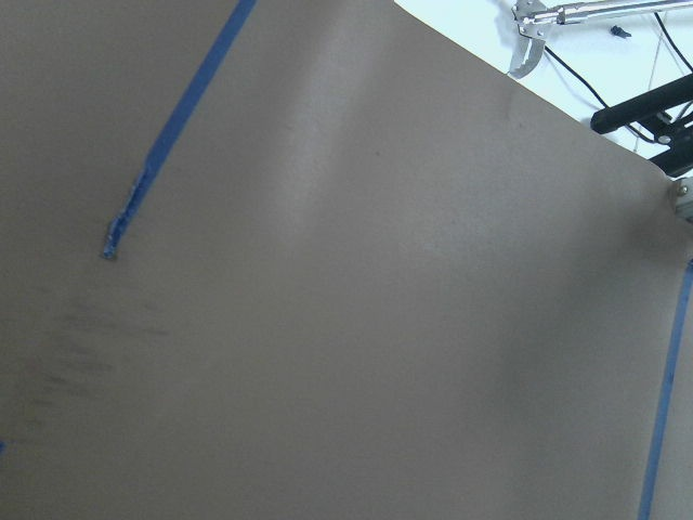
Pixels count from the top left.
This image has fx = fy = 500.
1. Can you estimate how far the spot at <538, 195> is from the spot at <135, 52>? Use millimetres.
294 mm
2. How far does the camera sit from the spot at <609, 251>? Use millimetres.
392 mm
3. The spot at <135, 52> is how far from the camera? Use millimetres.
306 mm
